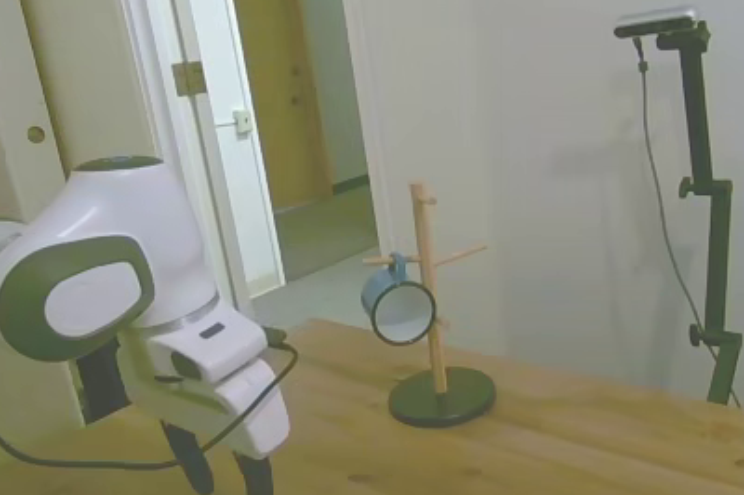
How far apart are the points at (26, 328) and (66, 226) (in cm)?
7.8
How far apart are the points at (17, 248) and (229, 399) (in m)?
0.192
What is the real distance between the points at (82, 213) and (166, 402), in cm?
21.5
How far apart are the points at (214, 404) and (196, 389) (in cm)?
2.5
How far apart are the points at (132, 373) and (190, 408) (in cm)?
8.5
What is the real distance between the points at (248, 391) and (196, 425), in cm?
9.6
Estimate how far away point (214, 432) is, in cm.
63.7
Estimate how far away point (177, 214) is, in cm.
58.8
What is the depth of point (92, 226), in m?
0.542
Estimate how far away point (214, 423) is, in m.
0.631
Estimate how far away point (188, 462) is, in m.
0.712
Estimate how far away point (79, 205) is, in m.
0.545
